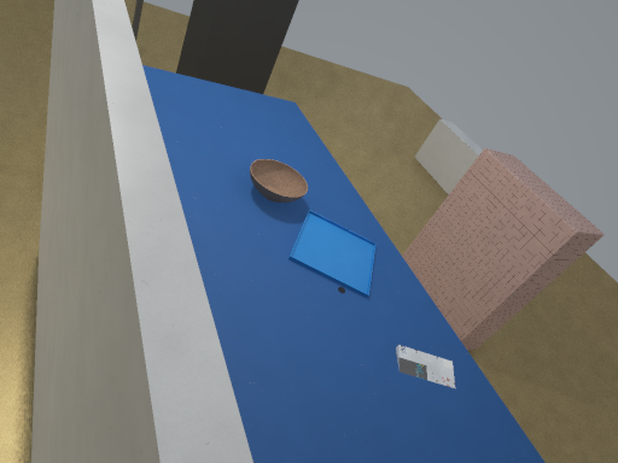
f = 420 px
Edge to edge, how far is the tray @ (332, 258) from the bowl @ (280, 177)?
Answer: 0.046 m
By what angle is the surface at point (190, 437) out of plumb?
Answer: 90 deg
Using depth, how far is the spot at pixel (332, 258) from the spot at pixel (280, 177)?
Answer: 0.302 m
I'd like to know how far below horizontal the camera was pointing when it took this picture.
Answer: 34 deg
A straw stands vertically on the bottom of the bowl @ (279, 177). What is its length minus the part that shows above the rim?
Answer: 0.058 m
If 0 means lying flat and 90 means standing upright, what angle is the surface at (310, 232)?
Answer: 0 deg
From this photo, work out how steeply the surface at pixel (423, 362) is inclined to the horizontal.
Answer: 13 deg
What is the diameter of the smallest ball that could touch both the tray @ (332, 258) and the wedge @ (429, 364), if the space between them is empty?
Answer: 0.139 m
